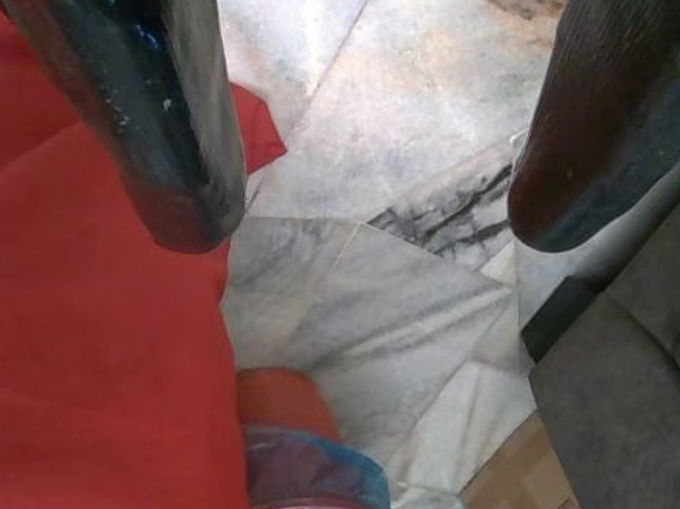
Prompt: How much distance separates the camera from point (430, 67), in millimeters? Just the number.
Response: 648

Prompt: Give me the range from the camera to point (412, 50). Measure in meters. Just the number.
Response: 0.633

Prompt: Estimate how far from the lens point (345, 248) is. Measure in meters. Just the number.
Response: 0.752

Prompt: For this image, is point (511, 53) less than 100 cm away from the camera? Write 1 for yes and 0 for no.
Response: 1

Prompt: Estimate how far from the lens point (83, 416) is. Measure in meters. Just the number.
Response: 0.257

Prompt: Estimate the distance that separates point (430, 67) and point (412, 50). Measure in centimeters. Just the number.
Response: 3.2

